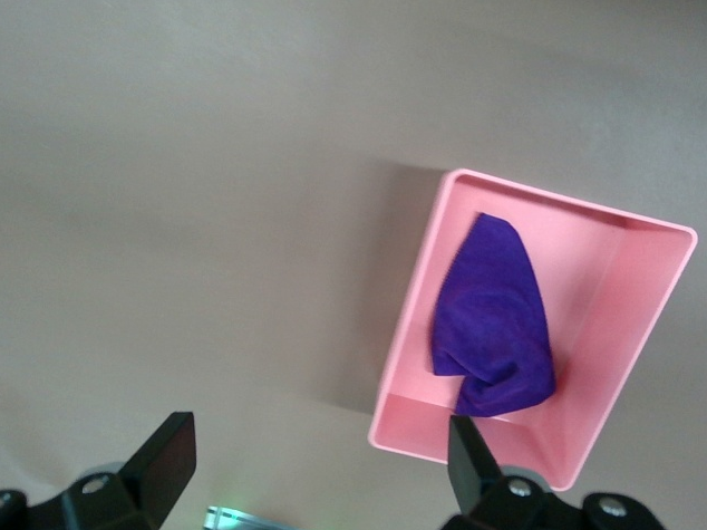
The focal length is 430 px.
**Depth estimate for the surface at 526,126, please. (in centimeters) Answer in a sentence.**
The distance from the camera to the surface at 526,126 is 47.0 cm.

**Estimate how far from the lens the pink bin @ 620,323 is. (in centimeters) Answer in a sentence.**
From the lens, the pink bin @ 620,323 is about 46.8 cm away.

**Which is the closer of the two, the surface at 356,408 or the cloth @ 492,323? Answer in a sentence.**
For the surface at 356,408 versus the cloth @ 492,323, closer to the camera is the cloth @ 492,323.

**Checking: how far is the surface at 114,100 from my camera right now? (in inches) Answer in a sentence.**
The z-distance from the camera to the surface at 114,100 is 19.4 in.

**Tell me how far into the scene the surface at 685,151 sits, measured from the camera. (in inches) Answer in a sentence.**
The z-distance from the camera to the surface at 685,151 is 18.4 in.

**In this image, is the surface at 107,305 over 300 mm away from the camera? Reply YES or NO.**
YES

